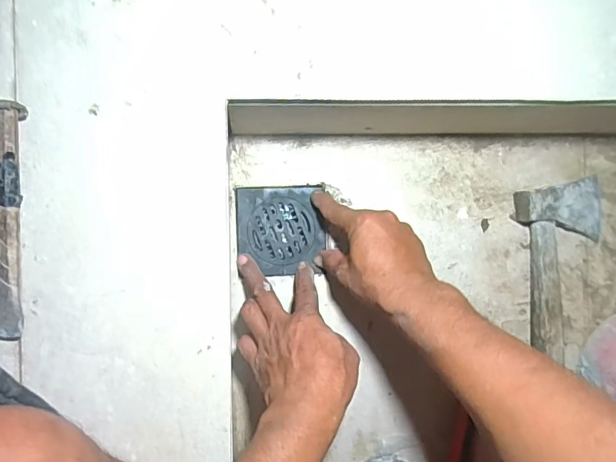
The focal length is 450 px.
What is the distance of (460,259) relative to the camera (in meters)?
0.540

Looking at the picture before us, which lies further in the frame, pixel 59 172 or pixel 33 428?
pixel 59 172

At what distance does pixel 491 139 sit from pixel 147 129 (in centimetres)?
39.2

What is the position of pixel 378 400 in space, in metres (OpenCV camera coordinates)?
(0.081, 0.196, 0.525)

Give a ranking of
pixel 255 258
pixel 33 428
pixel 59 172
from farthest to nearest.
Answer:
pixel 255 258 > pixel 59 172 > pixel 33 428

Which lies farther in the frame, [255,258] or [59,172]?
[255,258]

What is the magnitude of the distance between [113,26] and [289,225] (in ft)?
0.858

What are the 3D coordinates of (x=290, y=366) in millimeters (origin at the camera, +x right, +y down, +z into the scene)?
(-16, 117, 386)

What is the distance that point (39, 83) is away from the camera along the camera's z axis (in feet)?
1.191

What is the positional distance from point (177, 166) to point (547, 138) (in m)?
0.437

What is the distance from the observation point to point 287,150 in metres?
0.510

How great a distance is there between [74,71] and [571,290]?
583 mm

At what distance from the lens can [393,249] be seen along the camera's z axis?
0.420 m

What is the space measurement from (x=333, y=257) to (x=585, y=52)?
30.4cm

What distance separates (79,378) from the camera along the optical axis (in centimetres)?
36.5

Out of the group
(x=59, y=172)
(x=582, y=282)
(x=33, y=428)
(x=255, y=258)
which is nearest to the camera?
(x=33, y=428)

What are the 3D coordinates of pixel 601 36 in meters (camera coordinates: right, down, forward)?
(0.270, -0.180, 0.428)

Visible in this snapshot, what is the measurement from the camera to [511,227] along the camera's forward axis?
0.547 meters

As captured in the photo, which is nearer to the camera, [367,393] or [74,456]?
[74,456]

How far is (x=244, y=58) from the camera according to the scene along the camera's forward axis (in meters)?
0.384

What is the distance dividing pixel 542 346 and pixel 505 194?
18.1 cm

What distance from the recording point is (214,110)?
0.381 meters

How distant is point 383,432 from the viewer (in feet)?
1.708
